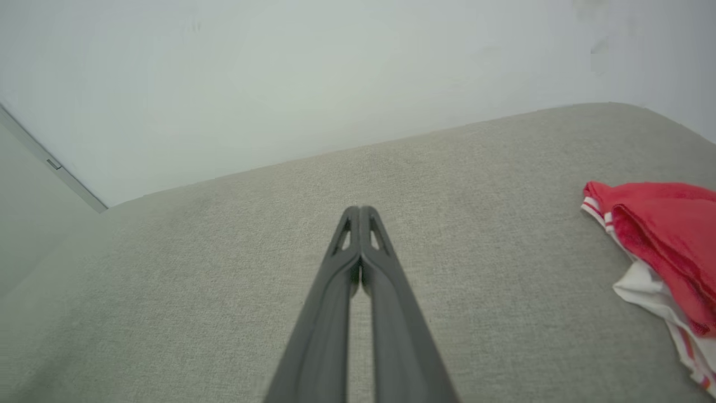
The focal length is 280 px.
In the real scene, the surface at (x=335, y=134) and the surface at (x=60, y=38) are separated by 26 inches, point to point.
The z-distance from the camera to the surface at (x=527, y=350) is 7 inches.
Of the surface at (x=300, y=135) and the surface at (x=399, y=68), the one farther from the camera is the surface at (x=300, y=135).
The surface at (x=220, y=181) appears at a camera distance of 21 inches.
